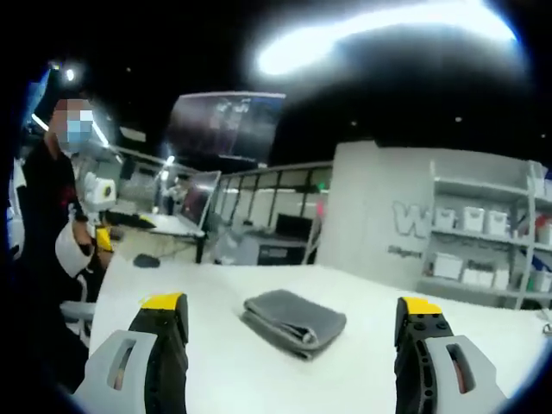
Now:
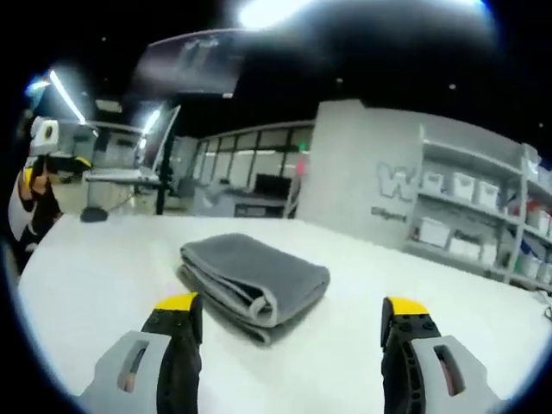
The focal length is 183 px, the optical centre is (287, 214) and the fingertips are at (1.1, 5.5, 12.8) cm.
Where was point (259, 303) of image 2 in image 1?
[307, 336]
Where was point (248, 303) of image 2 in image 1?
[300, 337]
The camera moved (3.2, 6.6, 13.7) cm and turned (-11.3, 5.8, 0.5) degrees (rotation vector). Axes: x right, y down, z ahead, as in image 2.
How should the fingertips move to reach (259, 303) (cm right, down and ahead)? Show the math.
In image 1: (307, 336)
Lens distortion: too large to triangulate
Depth by eye: about 14.8 cm
Right of the camera: about -2.5 cm
Down from the camera: about 7.9 cm
From the fingertips = (right, down, depth) - fingertips = (-2.5, 7.9, 14.8) - (1.1, 5.5, 12.8) = (-3.6, 2.4, 2.0) cm
Would the fingertips close on that exact spot? no
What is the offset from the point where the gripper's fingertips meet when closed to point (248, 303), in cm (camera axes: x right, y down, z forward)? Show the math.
In image 1: (300, 337)
Lens distortion: too large to triangulate
Depth by eye: about 17.2 cm
Right of the camera: about -4.0 cm
Down from the camera: about 9.2 cm
From the fingertips = (right, down, depth) - fingertips = (-4.0, 9.2, 17.2) - (1.1, 5.5, 12.8) = (-5.1, 3.7, 4.4) cm
Would the fingertips close on that exact spot? no
